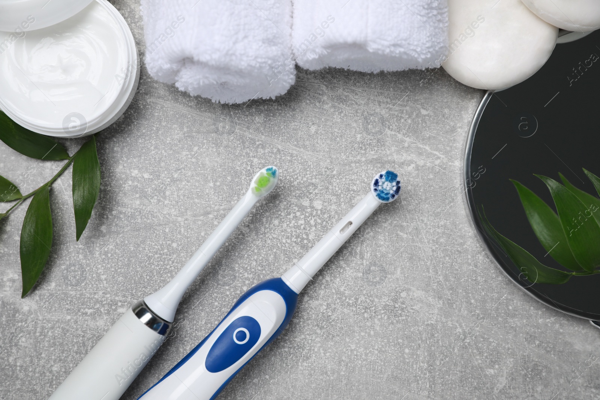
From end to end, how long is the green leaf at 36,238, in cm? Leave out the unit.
6.0
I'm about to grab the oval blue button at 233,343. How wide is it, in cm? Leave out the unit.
1.4
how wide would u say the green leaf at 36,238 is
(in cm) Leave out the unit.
1.6
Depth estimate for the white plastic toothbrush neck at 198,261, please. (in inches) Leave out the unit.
8.5
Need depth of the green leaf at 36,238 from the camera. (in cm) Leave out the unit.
23.3
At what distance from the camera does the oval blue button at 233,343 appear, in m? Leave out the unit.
0.206
